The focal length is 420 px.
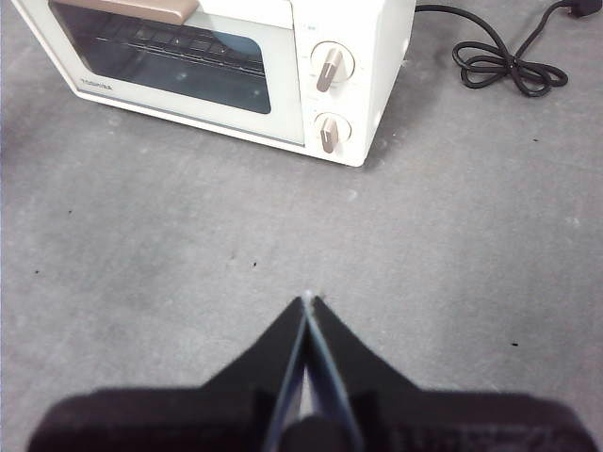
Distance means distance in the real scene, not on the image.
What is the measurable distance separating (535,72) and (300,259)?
0.38 meters

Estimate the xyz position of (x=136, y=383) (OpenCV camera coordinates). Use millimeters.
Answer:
(-151, 140, 374)

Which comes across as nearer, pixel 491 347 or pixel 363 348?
pixel 363 348

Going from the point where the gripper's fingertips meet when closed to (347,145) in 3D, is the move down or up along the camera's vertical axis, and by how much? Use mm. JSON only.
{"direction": "up", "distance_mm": 106}

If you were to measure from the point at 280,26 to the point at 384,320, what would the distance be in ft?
0.88

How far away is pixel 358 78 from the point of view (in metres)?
0.35

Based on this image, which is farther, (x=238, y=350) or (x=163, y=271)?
(x=163, y=271)

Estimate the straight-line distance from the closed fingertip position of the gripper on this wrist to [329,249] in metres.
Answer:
0.30

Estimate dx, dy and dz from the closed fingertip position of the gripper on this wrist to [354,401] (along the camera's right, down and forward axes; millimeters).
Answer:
(8, 4, -62)

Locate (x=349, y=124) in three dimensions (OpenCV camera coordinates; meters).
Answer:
(0.038, -0.094, 0.400)

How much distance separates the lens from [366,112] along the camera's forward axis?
1.251 feet

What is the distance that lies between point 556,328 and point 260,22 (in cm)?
36.5

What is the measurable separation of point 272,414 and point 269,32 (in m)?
0.33

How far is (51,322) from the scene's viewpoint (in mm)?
406

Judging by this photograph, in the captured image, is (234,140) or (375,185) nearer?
(375,185)

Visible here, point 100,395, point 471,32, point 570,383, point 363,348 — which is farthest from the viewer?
point 471,32

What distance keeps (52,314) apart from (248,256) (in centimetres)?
19.3

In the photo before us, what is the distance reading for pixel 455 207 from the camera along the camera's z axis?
45.2 cm

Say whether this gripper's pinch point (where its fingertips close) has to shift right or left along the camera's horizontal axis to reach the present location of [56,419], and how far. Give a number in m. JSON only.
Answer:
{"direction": "left", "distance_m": 0.031}

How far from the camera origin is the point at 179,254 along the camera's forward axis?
0.44m

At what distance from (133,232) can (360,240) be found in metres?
0.24

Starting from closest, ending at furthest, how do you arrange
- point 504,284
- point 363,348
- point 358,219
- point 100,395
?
point 100,395, point 363,348, point 504,284, point 358,219

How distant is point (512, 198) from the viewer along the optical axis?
45.5cm

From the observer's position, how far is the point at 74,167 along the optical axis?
1.652 ft

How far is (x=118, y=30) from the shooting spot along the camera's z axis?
41.9 centimetres

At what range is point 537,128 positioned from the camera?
1.652ft

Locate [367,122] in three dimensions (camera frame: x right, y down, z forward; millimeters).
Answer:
(55, -95, 397)
